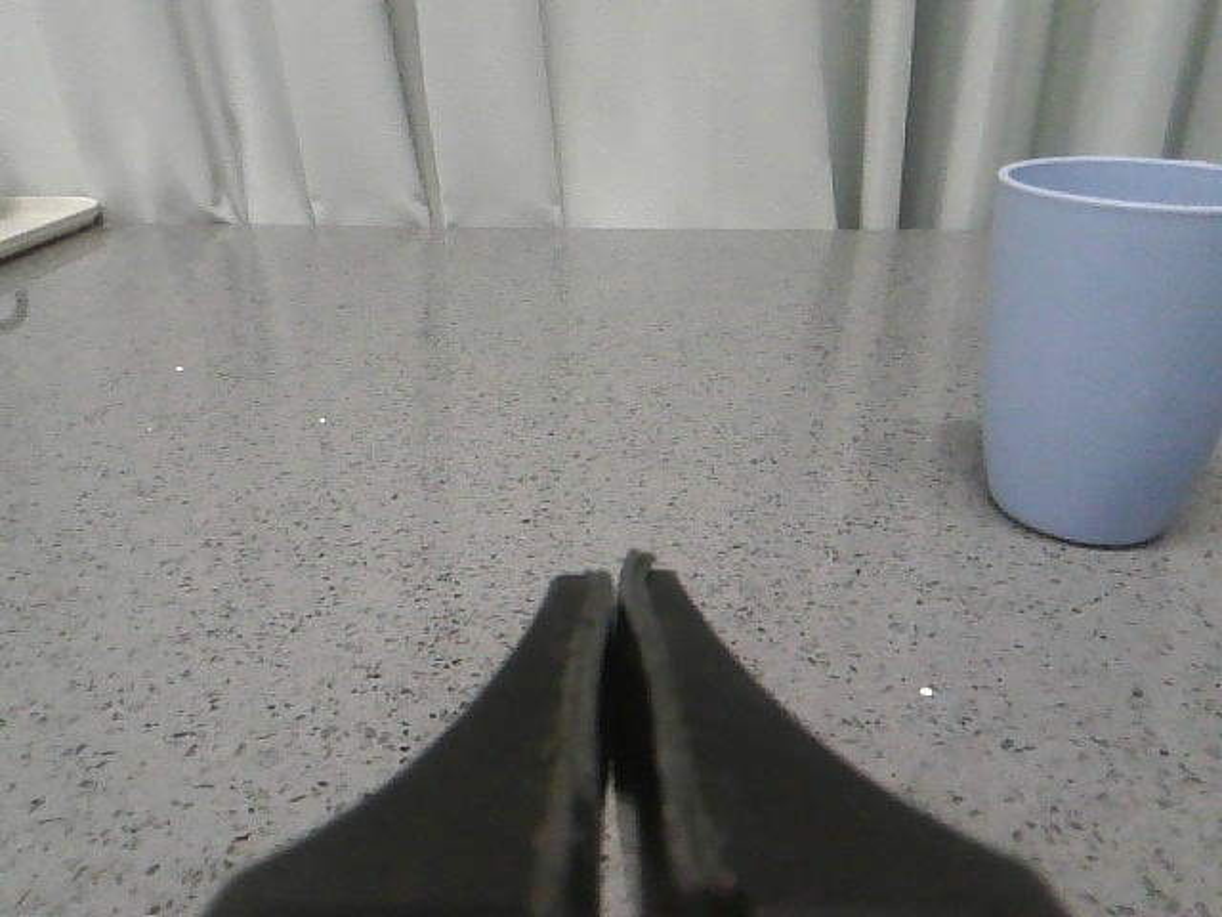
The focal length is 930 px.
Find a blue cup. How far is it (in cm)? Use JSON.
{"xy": [1106, 344], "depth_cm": 25.2}
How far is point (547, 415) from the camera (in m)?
0.38
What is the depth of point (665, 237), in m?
0.65
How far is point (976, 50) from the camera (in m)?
0.63
